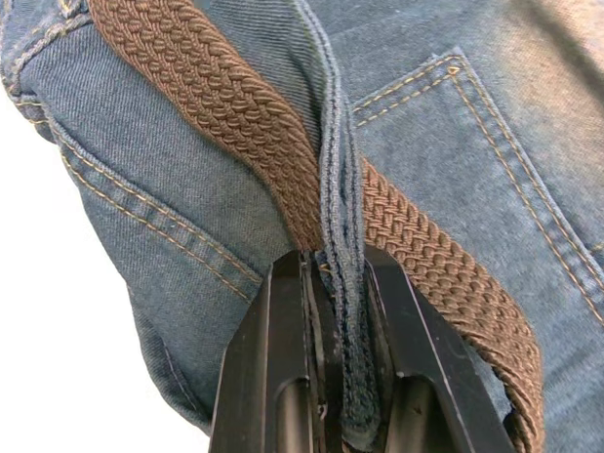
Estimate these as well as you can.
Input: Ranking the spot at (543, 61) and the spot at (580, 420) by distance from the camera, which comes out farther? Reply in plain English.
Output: In this photo, of the spot at (543, 61) and the spot at (580, 420), the more distant one is the spot at (543, 61).
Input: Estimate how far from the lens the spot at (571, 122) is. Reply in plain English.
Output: From the viewpoint of this photo, the spot at (571, 122) is 12.9 centimeters away.
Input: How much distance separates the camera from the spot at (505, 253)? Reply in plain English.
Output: The estimated depth of the spot at (505, 253) from the camera is 11.7 centimeters.
